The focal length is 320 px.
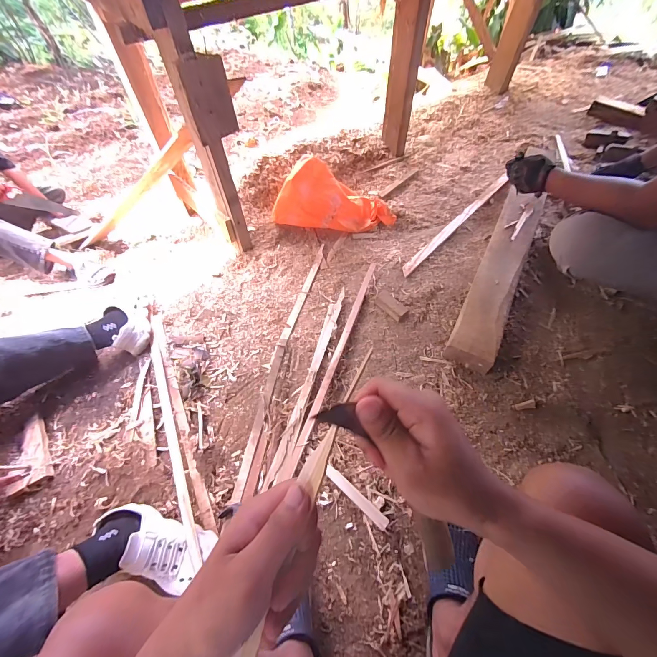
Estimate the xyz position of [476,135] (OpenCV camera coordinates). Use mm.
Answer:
(738, -960, 1606)

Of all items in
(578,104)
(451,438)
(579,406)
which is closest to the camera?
(451,438)

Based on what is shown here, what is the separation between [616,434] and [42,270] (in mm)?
2309

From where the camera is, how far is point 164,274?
1324 mm

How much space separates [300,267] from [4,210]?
6.296 feet

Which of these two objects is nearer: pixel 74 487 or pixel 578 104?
pixel 74 487

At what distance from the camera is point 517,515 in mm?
209

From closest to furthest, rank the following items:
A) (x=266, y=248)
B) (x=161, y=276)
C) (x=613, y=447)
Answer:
(x=613, y=447) < (x=266, y=248) < (x=161, y=276)

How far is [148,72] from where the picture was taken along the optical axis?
43.89 inches

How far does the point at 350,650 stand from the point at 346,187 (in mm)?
1405

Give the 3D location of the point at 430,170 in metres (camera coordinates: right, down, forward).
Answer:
(0.472, -0.727, 1.486)

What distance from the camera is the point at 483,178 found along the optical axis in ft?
4.642

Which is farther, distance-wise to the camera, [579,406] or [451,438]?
[579,406]

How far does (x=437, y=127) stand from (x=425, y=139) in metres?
0.132

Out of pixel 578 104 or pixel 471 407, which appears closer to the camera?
pixel 471 407

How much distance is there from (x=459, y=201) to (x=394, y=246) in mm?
393

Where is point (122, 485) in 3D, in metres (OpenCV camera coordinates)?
(-0.478, 0.364, 0.749)

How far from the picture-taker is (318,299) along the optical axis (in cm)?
106.3

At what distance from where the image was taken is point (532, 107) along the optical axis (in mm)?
1690

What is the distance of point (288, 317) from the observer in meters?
1.026

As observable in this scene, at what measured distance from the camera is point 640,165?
0.987 m

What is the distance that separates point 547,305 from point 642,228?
0.321 metres

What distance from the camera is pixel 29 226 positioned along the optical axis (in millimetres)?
1977
